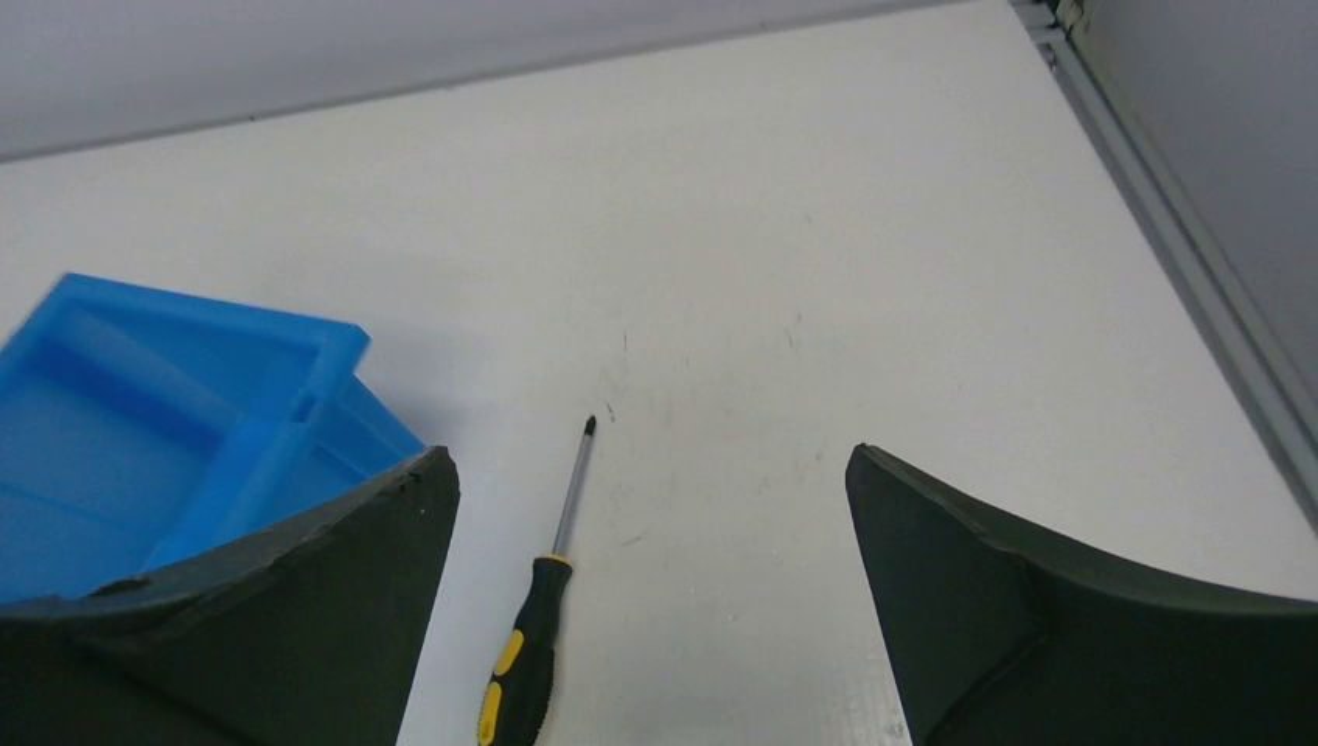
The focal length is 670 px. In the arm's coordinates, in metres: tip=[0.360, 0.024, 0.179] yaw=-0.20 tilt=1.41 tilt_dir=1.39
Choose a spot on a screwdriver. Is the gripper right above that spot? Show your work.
Screwdriver: at (519, 687)
Spot straight below the gripper: (712, 609)
Offset right in the image ≈ -0.076 m
Offset up in the image ≈ -0.032 m
Image right, in the arm's axes = (cos(yaw), sin(yaw)) = (cos(-0.20), sin(-0.20)) = (0.980, -0.199)
Image up, in the arm's axes = (-sin(yaw), cos(yaw)) = (0.199, 0.980)
Move = offset right · image right + offset up · image up = -0.076 · (0.980, -0.199) + (-0.032) · (0.199, 0.980) = (-0.081, -0.016) m
Goal = tip + move = (0.360, 0.024) + (-0.081, -0.016) = (0.279, 0.008) m
Length of the move = √((-0.081)² + (-0.016)²) = 0.083 m
Lined up (within 0.02 m)? 0.083 ≥ 0.02, so no
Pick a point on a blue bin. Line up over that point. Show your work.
Blue bin: at (195, 420)
Spot straight below the gripper: (712, 609)
Offset right in the image ≈ -0.261 m
Offset up in the image ≈ 0.096 m
Image right, in the arm's axes = (cos(yaw), sin(yaw)) = (cos(-0.20), sin(-0.20)) = (0.980, -0.199)
Image up, in the arm's axes = (-sin(yaw), cos(yaw)) = (0.199, 0.980)
Move = offset right · image right + offset up · image up = -0.261 · (0.980, -0.199) + 0.096 · (0.199, 0.980) = (-0.237, 0.146) m
Goal = tip + move = (0.360, 0.024) + (-0.237, 0.146) = (0.123, 0.170) m
Length of the move = √((-0.237)² + 0.146²) = 0.278 m
Lined up before moving (within 0.02 m)? 0.278 ≥ 0.02, so no
